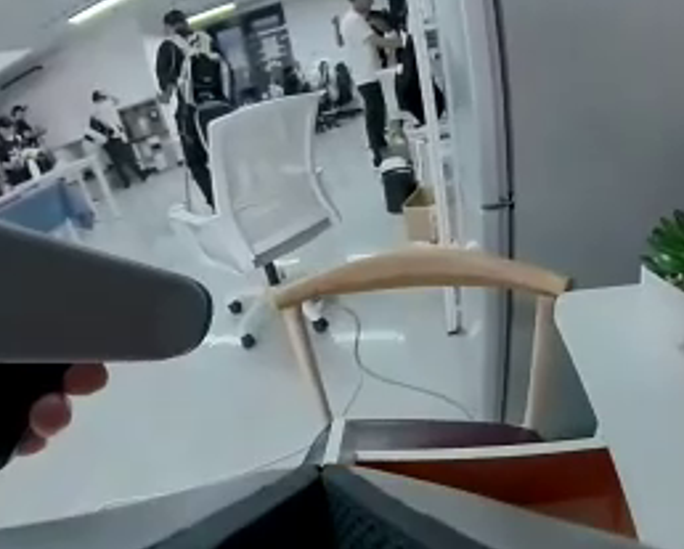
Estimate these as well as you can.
[request] In this image, is the drawer seen at (531, 486) over 0.9 m away from the camera? Return JSON.
[reply] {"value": false}
[request] Give me the range from the camera to the spot at pixel (627, 91). (in m) Return JSON.
[reply] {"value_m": 0.54}
[request] Depth-wise, which is further back, the spot at pixel (107, 107) or the spot at pixel (338, 232)? Return JSON.
[reply] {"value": "spot at pixel (107, 107)"}
[request] Give an estimate of the distance between the drawer seen at (531, 486) and the spot at pixel (261, 324). (in m) Return JSON.
[reply] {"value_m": 1.43}
[request] Next: the spot at pixel (261, 324) or the spot at pixel (624, 94), which is closer to the camera? Return JSON.
[reply] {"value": "spot at pixel (624, 94)"}
[request] Find the distance between the spot at pixel (343, 401) and the camera. (in m) Return JSON.
[reply] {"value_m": 1.26}
[request] What's the camera depth reading for the spot at pixel (311, 1)? (in m) Return JSON.
[reply] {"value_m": 3.66}
